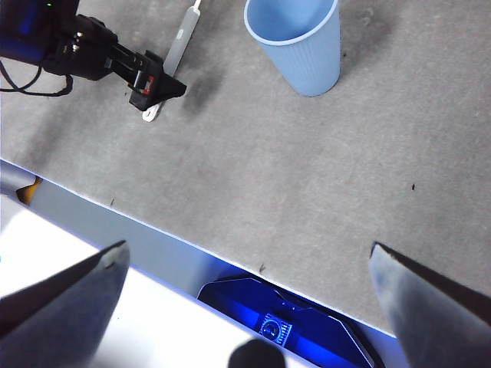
After going 20 centimetres forward, am I still short of the brush?
A) No B) Yes
B
What's the fingertip-to-target distance if the target is the cup?
A) 70.8 centimetres B) 20.7 centimetres C) 38.3 centimetres
B
Measure how far the brush sits above or below the gripper's centerline in the wrist view.
A) 8.4 centimetres up B) 8.4 centimetres down
A
